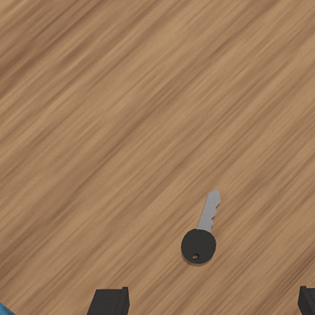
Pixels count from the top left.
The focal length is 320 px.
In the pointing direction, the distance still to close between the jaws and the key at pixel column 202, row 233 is 2 inches.
